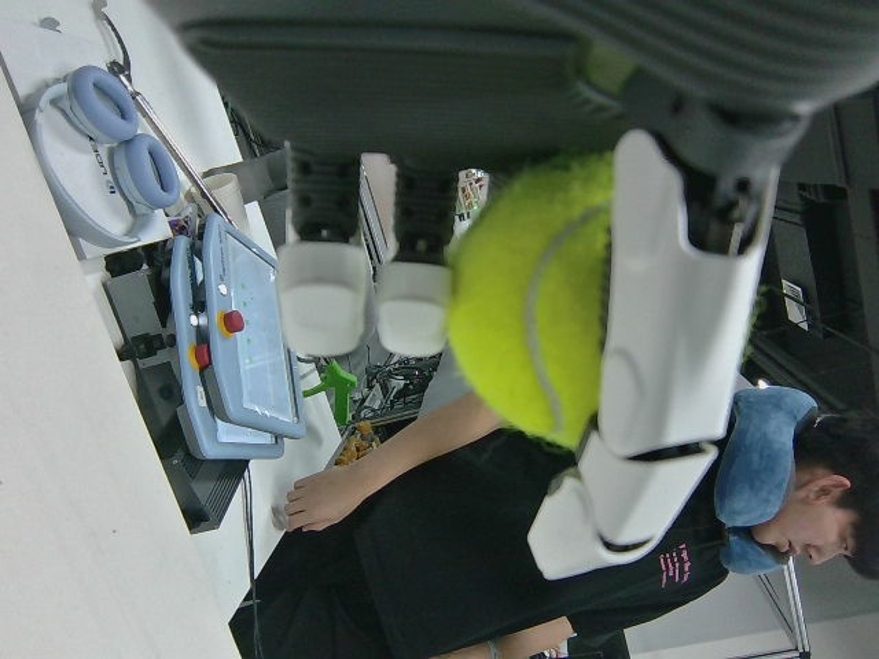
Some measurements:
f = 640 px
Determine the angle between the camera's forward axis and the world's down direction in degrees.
80
